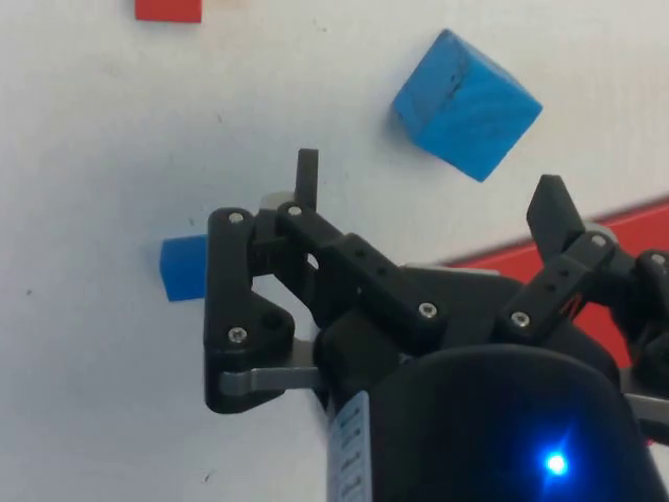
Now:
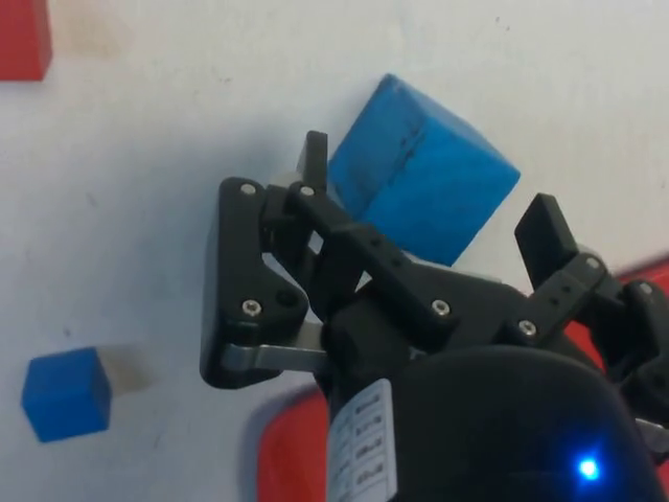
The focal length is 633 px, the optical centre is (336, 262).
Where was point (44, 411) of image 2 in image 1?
[173, 277]
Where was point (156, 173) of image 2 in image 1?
[265, 100]
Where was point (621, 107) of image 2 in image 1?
[635, 63]
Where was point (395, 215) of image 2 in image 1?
[443, 135]
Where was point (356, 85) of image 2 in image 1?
[420, 37]
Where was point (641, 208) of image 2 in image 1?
[651, 151]
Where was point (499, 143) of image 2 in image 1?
[532, 89]
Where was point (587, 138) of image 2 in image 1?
[606, 88]
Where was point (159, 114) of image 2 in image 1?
[271, 54]
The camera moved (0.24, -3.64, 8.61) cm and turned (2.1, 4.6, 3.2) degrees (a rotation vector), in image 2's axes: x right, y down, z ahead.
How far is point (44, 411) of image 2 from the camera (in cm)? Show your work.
In image 1: (173, 277)
Lens distortion: small
Corrected for the turn = (173, 277) rotated by (-2.1, -4.6, -3.2) degrees = (119, 312)
Shift in y = 312 - 411 = -99 px
Pixels from centre = 312 - 262 = 50 px
Depth = (focal length * move down - pixels from centre * move ahead) / shift = (633 * (-3.64) - 50 * 8.61) / (-99) = (-2304.12 - 430.5) / (-99) = -2734.62 / (-99) = 27.6 cm
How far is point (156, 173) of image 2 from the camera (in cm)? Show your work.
In image 1: (265, 100)
Lens distortion: small
Corrected for the turn = (265, 100) rotated by (-2.1, -4.6, -3.2) degrees = (205, 128)
Shift in x = 205 - 156 = 49 px
Pixels from centre = 205 - 336 = -131 px
Depth = (focal length * move right - pixels from centre * move ahead) / shift = (633 * 0.24 - (-131) * 8.61) / 49 = (151.92 - (-1127.91)) / 49 = 1279.83 / 49 = 26.1 cm
